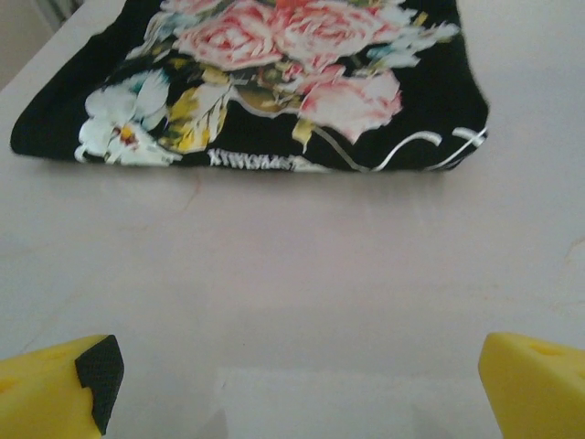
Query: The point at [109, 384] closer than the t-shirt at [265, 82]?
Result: yes
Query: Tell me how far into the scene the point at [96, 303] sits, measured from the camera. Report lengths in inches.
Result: 6.3 in from the camera.
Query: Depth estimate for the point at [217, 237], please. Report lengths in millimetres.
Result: Depth: 175 mm.
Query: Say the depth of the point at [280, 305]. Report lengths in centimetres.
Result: 15.1 cm.
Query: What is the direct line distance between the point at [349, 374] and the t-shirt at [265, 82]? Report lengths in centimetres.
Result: Roughly 14.1 cm in a straight line.
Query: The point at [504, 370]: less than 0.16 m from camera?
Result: yes
